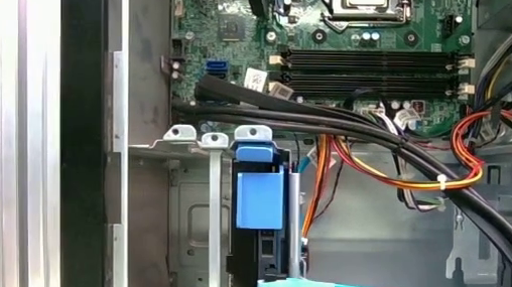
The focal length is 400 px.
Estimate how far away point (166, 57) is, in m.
0.315
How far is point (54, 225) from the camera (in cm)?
34.4
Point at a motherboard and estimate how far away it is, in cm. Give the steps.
Position in the image: (305, 20)
Edge pixels: (172, 33), (471, 38)
Span in pixels = sqrt((471 - 172)^2 + (38 - 33)^2) = 299 px
Real span ≈ 24.4 cm
Depth = focal length * real span / span in pixels = 400 * 24.4 / 299 = 32.6 cm
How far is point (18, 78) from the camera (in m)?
0.340
